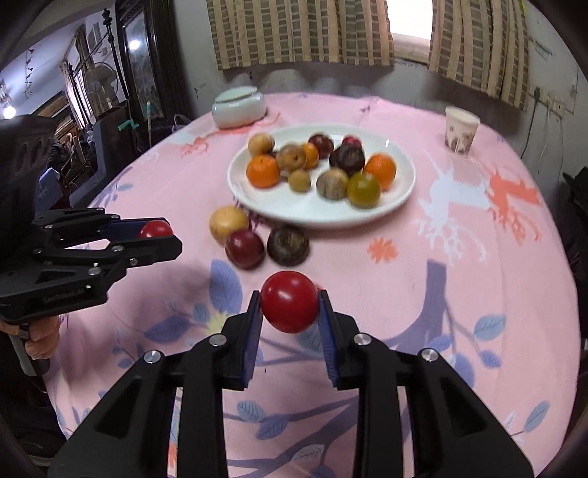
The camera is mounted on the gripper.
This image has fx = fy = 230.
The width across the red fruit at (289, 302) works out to 30 millimetres.
